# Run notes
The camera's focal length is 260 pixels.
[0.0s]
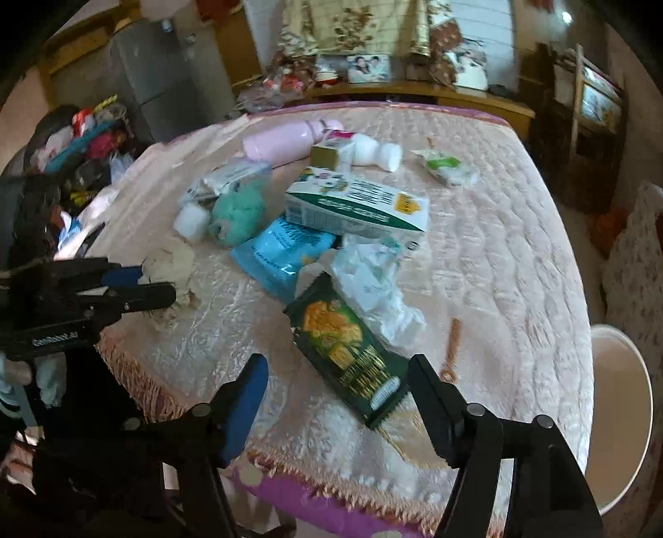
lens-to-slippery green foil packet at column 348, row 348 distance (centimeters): 13.7
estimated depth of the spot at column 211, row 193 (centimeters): 24.5
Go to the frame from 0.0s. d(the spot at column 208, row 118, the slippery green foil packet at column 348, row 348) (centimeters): 228.3
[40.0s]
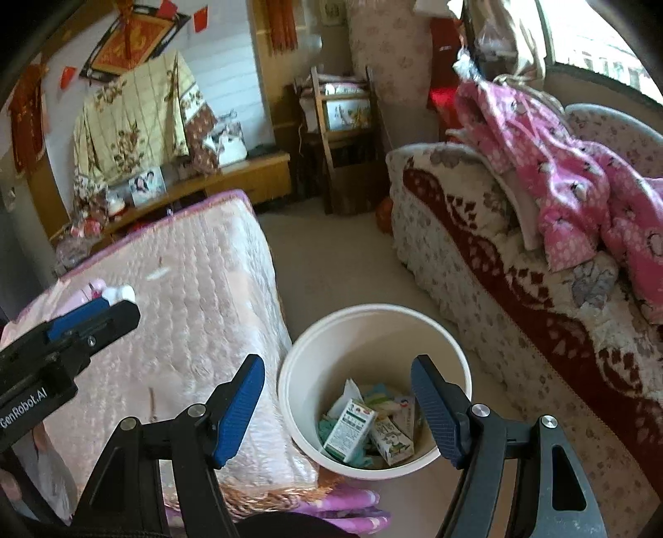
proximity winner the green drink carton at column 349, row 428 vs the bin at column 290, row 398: bin
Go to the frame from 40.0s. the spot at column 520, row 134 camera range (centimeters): 36.1
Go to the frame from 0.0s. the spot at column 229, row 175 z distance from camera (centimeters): 26.1
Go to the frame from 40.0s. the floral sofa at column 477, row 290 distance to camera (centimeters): 54.7
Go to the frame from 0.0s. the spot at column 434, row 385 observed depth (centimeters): 8.4
